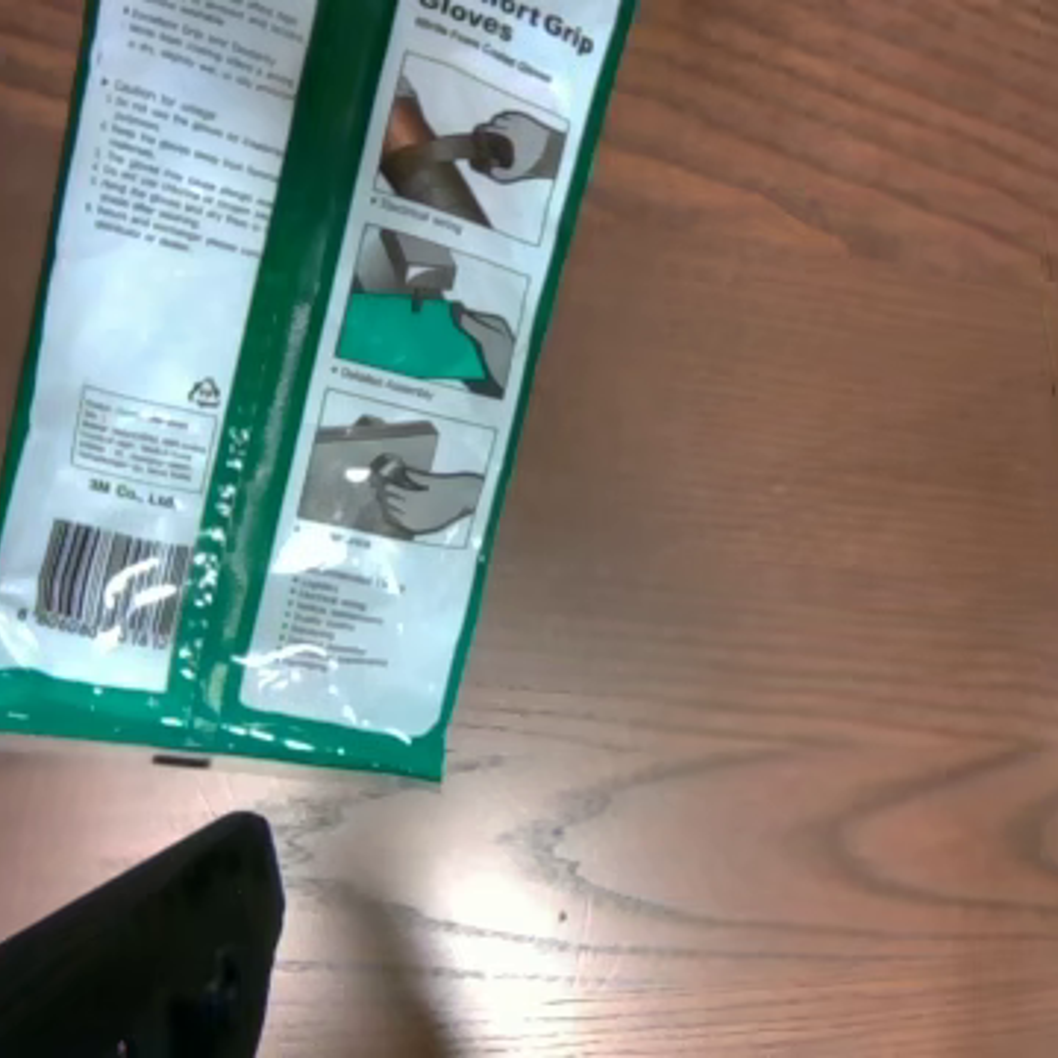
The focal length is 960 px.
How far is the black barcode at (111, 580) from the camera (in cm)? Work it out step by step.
Real span ≈ 3.0 cm
Endpoints: (99, 637), (121, 536)
Apparent span = √((121 − 99)² + (637 − 536)²) = 103 px
Depth = focal length × real span ÷ apparent span = 960 × 3.0 ÷ 103 = 28.0 cm
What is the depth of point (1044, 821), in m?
0.406
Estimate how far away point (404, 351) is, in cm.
27.5
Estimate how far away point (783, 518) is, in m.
0.340
